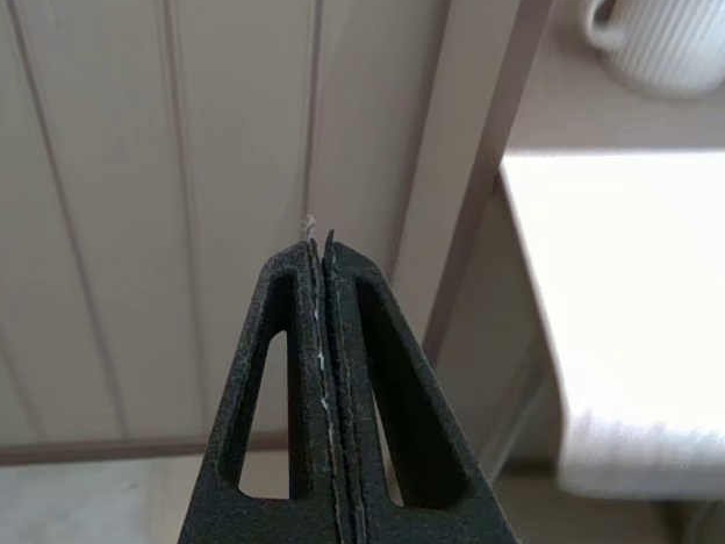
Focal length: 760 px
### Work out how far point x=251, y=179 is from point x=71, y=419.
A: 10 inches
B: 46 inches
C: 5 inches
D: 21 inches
D: 21 inches

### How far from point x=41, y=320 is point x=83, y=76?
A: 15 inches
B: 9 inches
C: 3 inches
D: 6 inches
A: 15 inches

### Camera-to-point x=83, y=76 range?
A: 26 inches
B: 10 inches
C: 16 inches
A: 26 inches

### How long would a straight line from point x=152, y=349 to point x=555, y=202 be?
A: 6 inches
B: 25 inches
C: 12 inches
B: 25 inches

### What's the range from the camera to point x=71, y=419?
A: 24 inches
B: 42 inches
B: 42 inches

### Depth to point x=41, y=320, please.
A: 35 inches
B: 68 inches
A: 35 inches

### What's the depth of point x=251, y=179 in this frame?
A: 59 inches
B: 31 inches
B: 31 inches

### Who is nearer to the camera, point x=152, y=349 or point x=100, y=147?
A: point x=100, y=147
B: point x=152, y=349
A: point x=100, y=147

